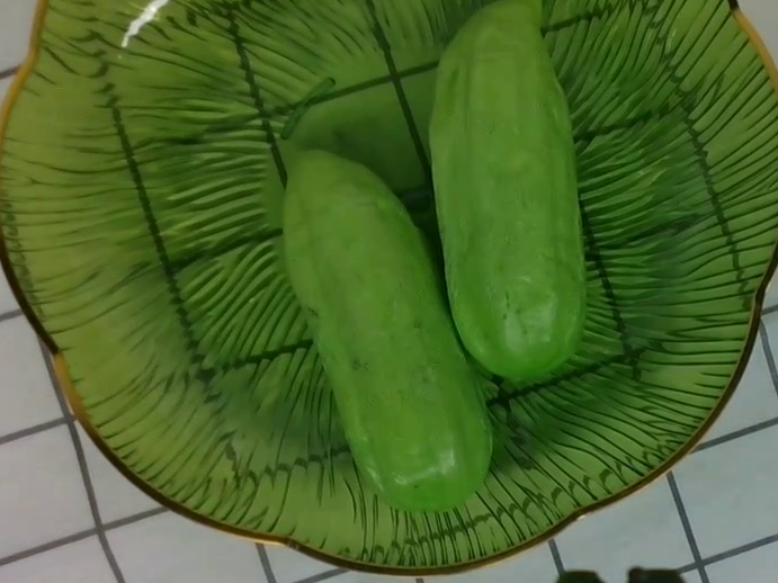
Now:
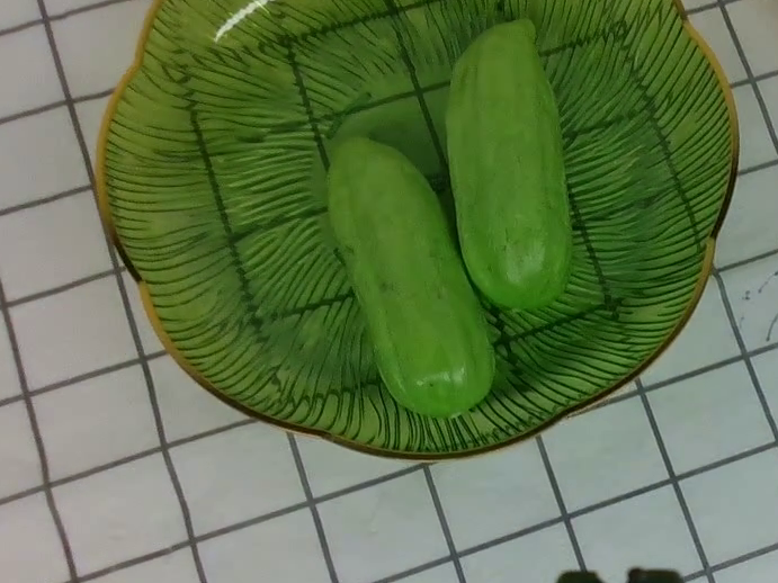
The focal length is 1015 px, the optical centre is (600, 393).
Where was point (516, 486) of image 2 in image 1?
[516, 572]
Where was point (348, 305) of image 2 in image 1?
[313, 354]
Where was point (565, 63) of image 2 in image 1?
[579, 40]
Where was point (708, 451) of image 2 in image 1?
[741, 531]
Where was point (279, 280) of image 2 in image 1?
[229, 322]
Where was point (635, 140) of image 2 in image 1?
[665, 145]
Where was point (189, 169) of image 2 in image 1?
[113, 183]
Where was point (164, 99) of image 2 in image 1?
[71, 97]
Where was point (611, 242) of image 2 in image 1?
[633, 277]
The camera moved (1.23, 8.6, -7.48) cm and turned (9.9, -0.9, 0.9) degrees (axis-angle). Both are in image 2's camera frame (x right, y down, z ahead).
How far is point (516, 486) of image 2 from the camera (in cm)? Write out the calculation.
In image 1: (516, 572)
Lens distortion: small
Corrected for the turn = (516, 572) rotated by (-9.9, 0.9, -0.9) degrees = (533, 761)
Parallax in y = 761 - 486 = 275 px
Pixels from centre = 761 - 393 = 368 px
Depth = (focal length * move down - pixels from centre * move ahead) / parallax = (1015 * 8.6 - 368 * (-7.48)) / 275 = (8729 - (-2752.64)) / 275 = 11481.64 / 275 = 41.8 cm
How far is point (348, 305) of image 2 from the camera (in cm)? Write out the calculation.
In image 1: (313, 354)
Lens distortion: small
Corrected for the turn = (313, 354) rotated by (-9.9, 0.9, -0.9) degrees = (329, 534)
Parallax in y = 534 - 305 = 229 px
Pixels from centre = 534 - 393 = 141 px
Depth = (focal length * move down - pixels from centre * move ahead) / parallax = (1015 * 8.6 - 141 * (-7.48)) / 229 = (8729 - (-1054.68)) / 229 = 9783.68 / 229 = 42.7 cm
